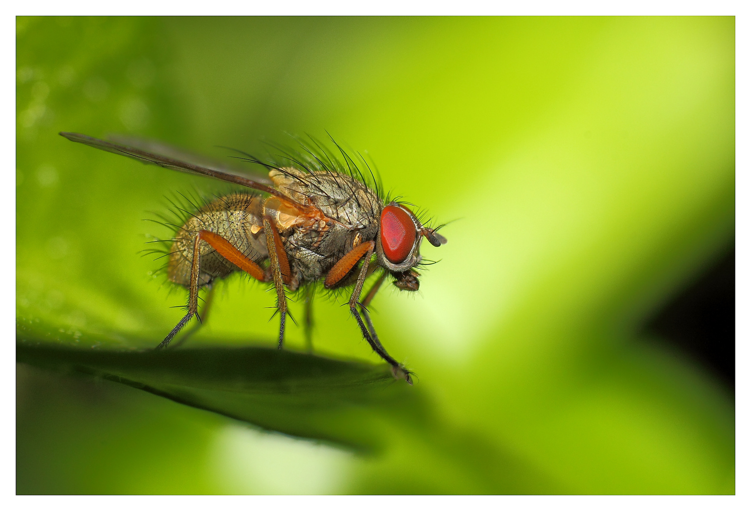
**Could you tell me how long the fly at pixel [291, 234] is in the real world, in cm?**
1 cm

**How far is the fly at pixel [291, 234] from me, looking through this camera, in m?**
0.02 m

